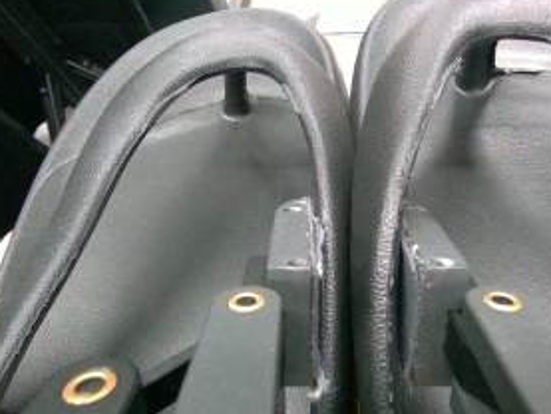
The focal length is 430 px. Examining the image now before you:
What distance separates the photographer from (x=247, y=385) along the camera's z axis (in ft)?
0.18

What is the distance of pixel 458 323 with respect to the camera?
0.228ft

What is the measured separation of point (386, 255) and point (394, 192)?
1.3cm

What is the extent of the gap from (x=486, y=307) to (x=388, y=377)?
0.03 metres

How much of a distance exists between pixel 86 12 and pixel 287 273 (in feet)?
3.23

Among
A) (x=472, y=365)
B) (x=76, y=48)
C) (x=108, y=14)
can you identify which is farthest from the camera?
(x=76, y=48)

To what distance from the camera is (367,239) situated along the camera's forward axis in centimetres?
8.7

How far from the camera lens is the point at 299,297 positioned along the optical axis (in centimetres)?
7.7

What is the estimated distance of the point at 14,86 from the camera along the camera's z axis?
3.544 feet

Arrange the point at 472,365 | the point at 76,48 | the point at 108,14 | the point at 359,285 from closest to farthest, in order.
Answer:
the point at 472,365 < the point at 359,285 < the point at 108,14 < the point at 76,48

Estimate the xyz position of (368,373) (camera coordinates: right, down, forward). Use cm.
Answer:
(1.8, 3.2, 8.2)

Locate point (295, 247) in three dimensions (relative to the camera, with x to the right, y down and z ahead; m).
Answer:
(0.004, 0.008, 0.084)

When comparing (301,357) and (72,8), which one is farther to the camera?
(72,8)

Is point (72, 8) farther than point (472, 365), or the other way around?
point (72, 8)

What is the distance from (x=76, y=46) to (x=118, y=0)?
23.5 centimetres

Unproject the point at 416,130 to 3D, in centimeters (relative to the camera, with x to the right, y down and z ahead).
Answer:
(2.9, -1.6, 8.7)

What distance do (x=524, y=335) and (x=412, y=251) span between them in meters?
0.02

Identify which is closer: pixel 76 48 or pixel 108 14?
pixel 108 14

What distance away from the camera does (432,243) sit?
0.08 m

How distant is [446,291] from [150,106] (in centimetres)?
9.8

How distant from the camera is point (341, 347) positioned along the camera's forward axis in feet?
0.28

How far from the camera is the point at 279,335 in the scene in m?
0.06

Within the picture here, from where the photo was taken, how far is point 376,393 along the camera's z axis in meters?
0.08
